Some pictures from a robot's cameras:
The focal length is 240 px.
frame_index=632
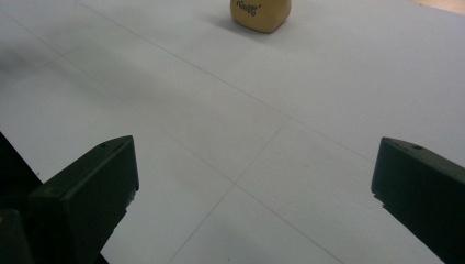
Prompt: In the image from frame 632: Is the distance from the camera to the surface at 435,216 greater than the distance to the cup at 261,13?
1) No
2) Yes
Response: 1) No

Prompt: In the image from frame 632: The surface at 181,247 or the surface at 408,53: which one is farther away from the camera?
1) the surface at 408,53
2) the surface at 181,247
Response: 1) the surface at 408,53

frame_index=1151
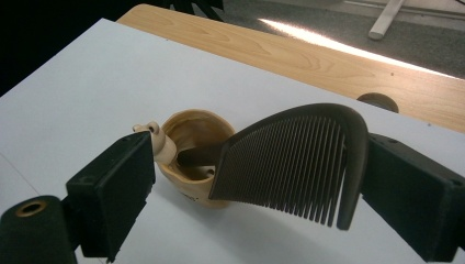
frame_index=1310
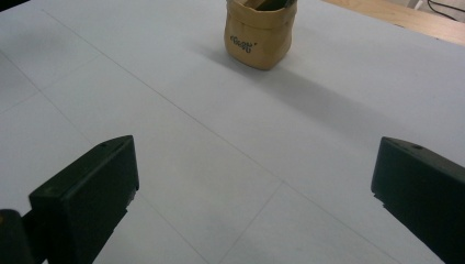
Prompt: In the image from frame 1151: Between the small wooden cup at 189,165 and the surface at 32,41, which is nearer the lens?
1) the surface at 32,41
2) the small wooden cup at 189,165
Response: 2) the small wooden cup at 189,165

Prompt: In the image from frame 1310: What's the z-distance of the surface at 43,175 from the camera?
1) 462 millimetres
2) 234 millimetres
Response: 2) 234 millimetres

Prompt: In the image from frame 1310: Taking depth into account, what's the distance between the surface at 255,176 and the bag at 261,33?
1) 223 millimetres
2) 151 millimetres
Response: 2) 151 millimetres

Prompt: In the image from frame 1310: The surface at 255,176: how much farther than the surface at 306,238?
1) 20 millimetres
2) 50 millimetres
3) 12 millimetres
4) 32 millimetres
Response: 4) 32 millimetres

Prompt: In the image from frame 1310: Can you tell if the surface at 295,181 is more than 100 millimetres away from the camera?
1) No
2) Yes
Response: 2) Yes

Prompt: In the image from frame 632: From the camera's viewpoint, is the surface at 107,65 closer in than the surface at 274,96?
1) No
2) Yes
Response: 1) No

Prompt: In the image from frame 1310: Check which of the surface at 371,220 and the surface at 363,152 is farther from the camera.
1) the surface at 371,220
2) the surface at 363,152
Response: 2) the surface at 363,152

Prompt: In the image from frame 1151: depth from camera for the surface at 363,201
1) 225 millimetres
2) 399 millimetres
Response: 1) 225 millimetres

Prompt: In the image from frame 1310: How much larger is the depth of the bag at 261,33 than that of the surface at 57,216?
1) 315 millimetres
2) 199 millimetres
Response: 2) 199 millimetres

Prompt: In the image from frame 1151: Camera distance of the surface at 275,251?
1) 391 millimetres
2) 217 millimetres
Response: 2) 217 millimetres

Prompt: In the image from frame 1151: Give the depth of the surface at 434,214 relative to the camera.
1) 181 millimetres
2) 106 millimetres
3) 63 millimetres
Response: 3) 63 millimetres

